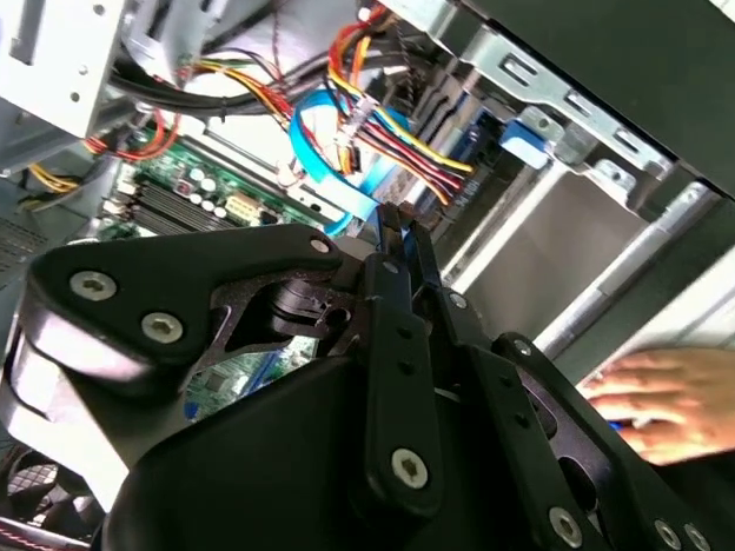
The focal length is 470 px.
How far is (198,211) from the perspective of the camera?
326 mm

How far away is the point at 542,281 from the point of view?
252 millimetres

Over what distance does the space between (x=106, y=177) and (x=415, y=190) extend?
24.9cm

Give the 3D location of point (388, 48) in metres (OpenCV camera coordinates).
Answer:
(0.010, -0.113, 0.231)

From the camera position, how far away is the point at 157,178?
321mm

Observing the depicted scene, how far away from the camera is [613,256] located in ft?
0.604

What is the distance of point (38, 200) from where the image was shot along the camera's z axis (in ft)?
1.030

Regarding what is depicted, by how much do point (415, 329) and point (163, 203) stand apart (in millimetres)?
281

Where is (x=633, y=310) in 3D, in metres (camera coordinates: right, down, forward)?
(0.104, 0.014, 0.182)

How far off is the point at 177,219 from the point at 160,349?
289mm

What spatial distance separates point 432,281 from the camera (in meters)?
0.134

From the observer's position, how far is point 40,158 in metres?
0.201

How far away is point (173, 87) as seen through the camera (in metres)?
0.250

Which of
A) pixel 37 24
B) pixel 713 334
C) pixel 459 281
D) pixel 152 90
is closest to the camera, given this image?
pixel 37 24

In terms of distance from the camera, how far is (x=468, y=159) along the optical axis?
17.4 centimetres

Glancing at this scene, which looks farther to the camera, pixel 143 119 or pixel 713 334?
pixel 713 334

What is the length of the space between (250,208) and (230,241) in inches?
9.22

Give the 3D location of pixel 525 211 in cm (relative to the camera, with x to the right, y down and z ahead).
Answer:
(6.2, -2.5, 18.3)

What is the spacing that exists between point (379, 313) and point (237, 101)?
0.206 metres

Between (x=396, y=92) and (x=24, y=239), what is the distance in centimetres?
25.9

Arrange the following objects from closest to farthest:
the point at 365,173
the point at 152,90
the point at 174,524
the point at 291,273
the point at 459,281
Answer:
the point at 174,524
the point at 291,273
the point at 459,281
the point at 152,90
the point at 365,173

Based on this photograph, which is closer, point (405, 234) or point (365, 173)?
point (405, 234)

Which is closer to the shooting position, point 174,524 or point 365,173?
point 174,524
